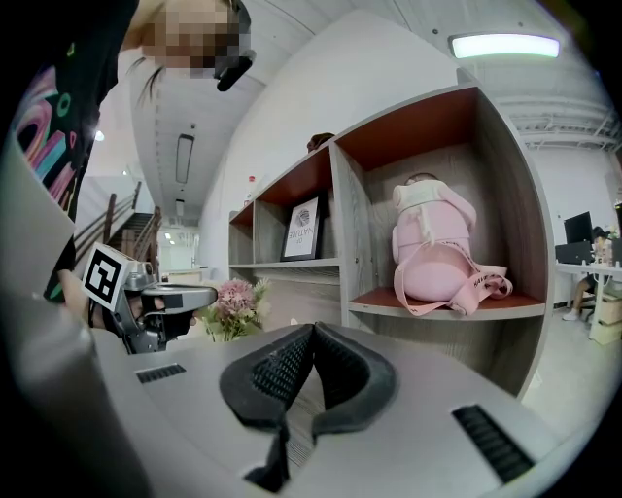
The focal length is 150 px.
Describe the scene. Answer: A wide fisheye view shows a bright indoor space with white walls, a grey wooden shelf unit and the dark jaws of a gripper in front. A person in a dark patterned top stands close by, next to a device with a square black-and-white marker. A staircase and a desk area can be seen in the background.
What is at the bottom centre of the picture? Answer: It is a gripper with two black jaws.
What is the distance between the camera and point (423, 283), in m? Round it. Format: JSON Answer: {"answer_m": 0.14}
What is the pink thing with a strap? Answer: A small pink bag
What's the camera-distance offset of point (225, 201) beyond point (434, 162), in m? Round it. Format: JSON Answer: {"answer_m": 0.87}
The flowers located at (229, 302) closer than point (363, 255)? Format: JSON Answer: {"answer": true}
